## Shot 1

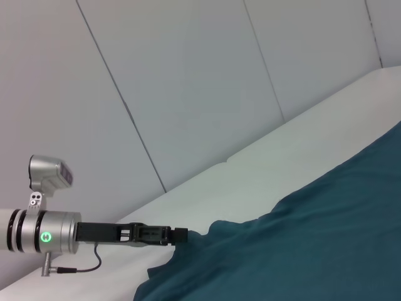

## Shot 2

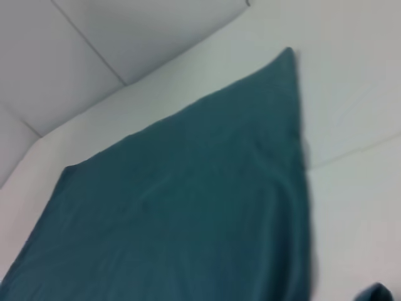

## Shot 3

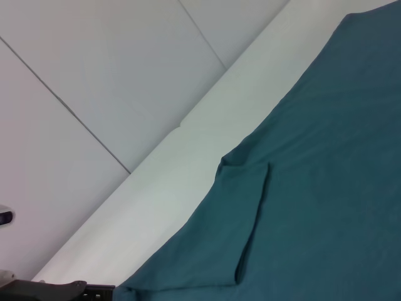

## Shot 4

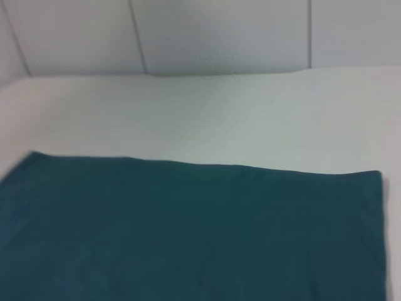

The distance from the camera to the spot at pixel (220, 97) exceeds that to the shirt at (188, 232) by 33.4 centimetres.
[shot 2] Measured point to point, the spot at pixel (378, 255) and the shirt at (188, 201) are 23.8 centimetres apart.
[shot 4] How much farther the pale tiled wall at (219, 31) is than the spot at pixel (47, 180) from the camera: 27.4 centimetres.
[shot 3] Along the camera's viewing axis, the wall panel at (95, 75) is 84.3 centimetres out.
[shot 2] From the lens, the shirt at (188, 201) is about 46.4 centimetres away.
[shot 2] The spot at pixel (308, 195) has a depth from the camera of 35.5 centimetres.
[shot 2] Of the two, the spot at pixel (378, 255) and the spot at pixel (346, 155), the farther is the spot at pixel (346, 155).
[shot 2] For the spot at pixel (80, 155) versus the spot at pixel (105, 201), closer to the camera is the spot at pixel (105, 201).
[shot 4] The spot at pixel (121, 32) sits 90.4 centimetres from the camera.
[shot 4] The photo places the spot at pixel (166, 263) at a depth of 38.1 centimetres.
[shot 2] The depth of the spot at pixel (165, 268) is 39.9 centimetres.
